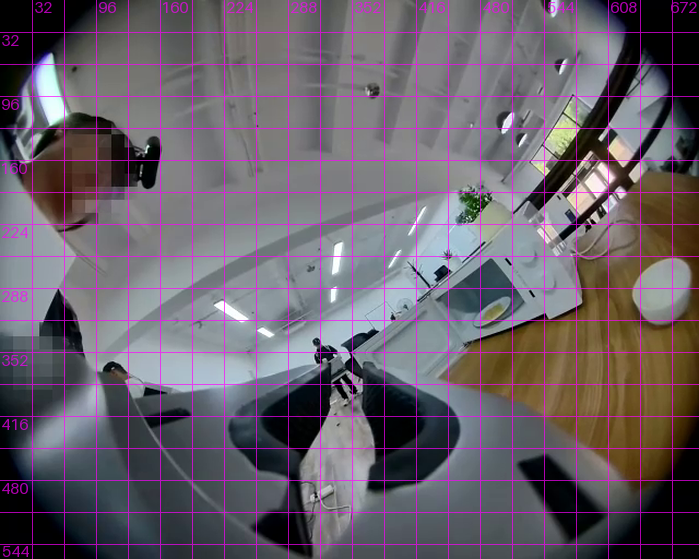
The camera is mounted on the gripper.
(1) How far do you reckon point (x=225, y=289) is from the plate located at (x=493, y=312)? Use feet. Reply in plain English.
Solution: A string stretched from point (x=225, y=289) to the plate located at (x=493, y=312) would measure 12.8 feet.
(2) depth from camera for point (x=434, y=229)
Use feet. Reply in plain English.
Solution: Point (x=434, y=229) is at a depth of 16.7 feet.
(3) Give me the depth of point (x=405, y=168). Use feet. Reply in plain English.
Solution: The distance from the camera to point (x=405, y=168) is 8.1 feet.
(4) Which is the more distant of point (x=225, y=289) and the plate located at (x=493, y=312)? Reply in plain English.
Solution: When point (x=225, y=289) and the plate located at (x=493, y=312) are compared by camera distance, the farther is point (x=225, y=289).
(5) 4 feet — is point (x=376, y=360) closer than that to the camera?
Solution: Yes
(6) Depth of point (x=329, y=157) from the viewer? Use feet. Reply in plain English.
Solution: The distance between the lens and point (x=329, y=157) is 7.2 feet.
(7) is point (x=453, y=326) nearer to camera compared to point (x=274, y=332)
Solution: Yes
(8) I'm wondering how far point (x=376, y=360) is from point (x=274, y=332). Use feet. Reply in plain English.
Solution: The direct distance between point (x=274, y=332) and point (x=376, y=360) works out to 18.2 feet.
